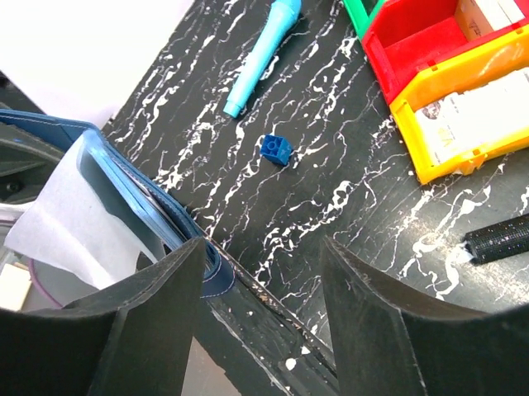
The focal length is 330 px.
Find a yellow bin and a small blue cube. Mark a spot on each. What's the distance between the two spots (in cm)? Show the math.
Yellow bin: pixel (504, 55), depth ≈ 37.5 cm
Small blue cube: pixel (276, 148), depth ≈ 49.4 cm
Difference in the image plane ≈ 27.8 cm
Depth difference = 49.4 − 37.5 = 11.9 cm
Distance = √(difference in the image plane² + depth difference²) = √(27.8² + 11.9²) = 30.2 cm
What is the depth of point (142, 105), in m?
0.71
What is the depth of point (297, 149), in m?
0.52
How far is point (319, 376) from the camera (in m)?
0.43
